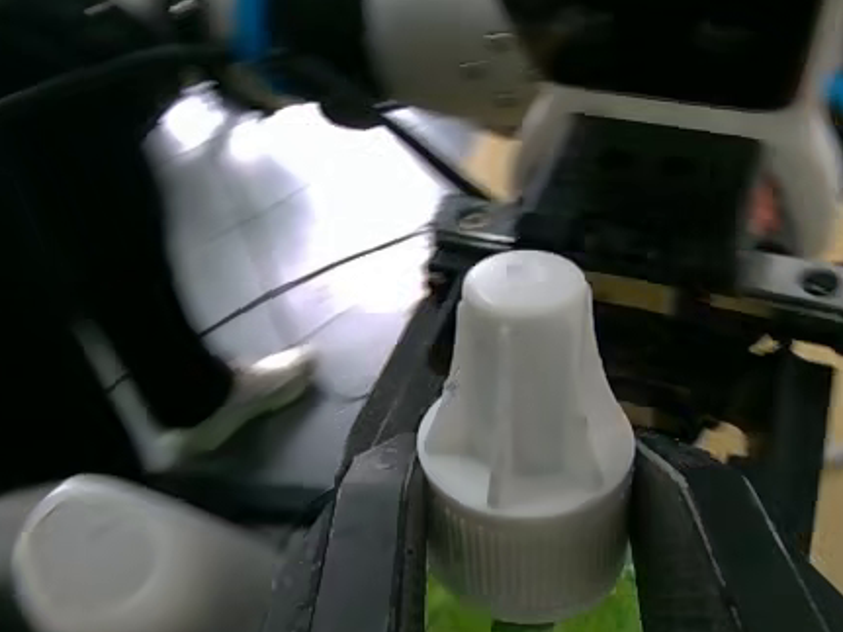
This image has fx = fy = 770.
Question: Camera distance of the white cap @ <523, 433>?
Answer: 0.085m

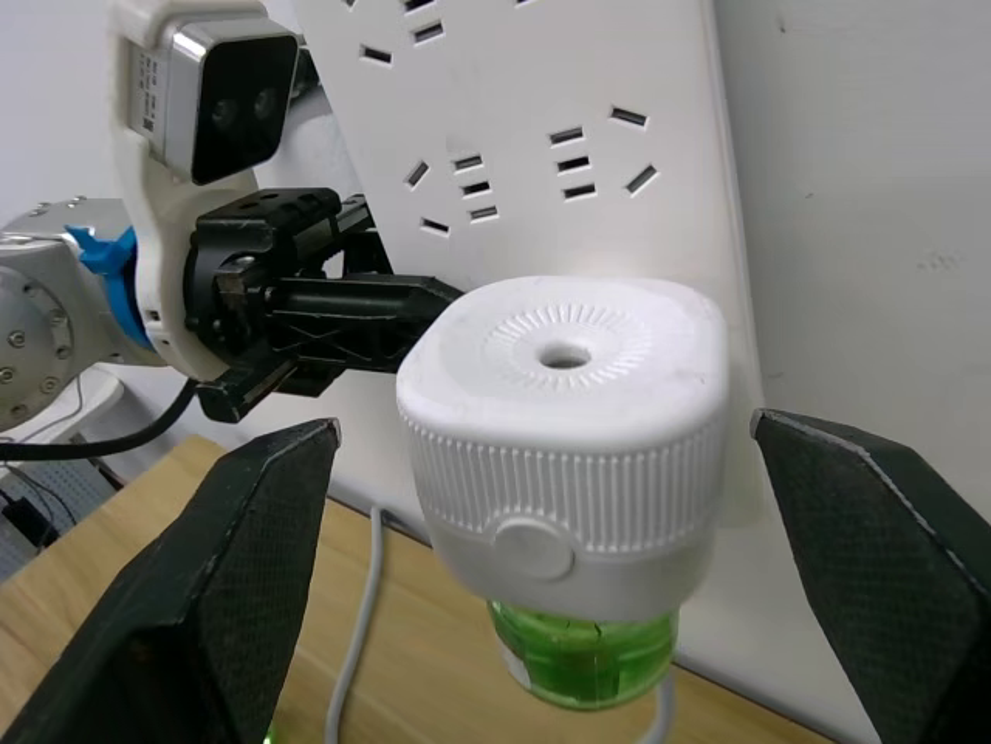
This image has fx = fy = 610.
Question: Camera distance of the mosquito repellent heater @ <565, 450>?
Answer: 0.088m

